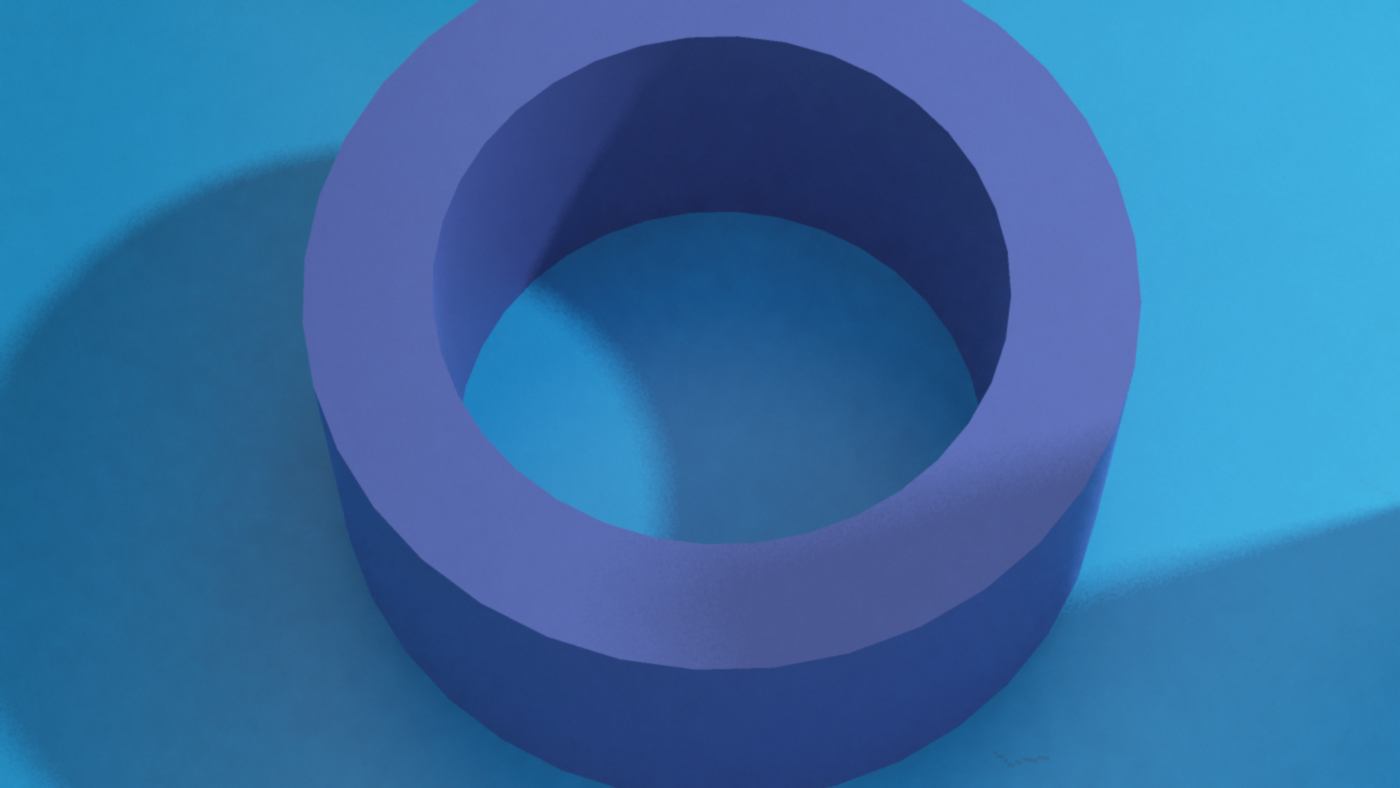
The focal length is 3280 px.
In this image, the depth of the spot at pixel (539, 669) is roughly 42.0cm.
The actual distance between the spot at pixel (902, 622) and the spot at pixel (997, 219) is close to 6.0cm.
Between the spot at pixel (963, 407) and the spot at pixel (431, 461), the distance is 9.2cm.
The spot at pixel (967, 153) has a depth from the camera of 43.9cm.
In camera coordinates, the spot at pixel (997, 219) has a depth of 43.5cm.
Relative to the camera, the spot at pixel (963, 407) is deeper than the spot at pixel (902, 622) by 6.7cm.
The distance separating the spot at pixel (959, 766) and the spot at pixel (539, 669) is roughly 6.6cm.
